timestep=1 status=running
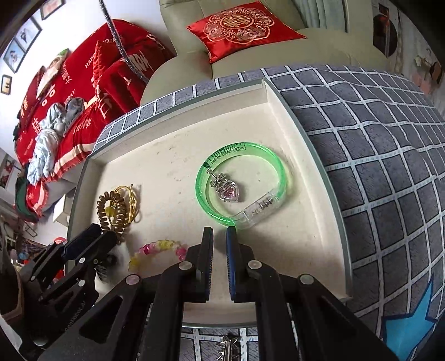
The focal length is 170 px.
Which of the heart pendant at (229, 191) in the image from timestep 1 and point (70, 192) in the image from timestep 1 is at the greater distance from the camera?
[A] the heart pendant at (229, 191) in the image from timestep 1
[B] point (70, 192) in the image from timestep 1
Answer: B
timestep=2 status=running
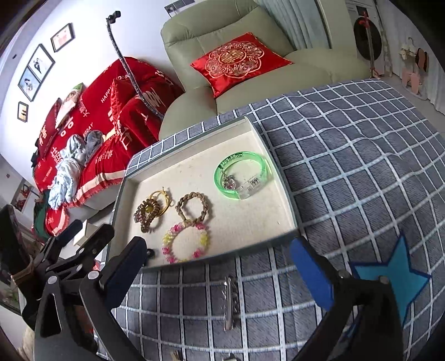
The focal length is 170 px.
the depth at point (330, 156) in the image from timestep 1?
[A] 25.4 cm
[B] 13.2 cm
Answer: B
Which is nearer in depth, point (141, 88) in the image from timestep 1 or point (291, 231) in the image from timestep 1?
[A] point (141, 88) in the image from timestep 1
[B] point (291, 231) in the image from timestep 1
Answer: B
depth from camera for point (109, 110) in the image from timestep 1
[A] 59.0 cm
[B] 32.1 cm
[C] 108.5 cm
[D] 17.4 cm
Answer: A
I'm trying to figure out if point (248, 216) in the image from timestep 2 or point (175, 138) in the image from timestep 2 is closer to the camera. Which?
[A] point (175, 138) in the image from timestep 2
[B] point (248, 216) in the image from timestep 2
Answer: B
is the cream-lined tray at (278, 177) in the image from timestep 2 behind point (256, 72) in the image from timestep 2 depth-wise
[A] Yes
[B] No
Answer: B
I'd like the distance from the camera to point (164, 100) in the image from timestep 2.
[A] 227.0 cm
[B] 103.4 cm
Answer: B
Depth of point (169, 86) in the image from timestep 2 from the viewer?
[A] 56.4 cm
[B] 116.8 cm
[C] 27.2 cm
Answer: B
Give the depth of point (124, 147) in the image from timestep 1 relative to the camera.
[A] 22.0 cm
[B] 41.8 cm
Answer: A
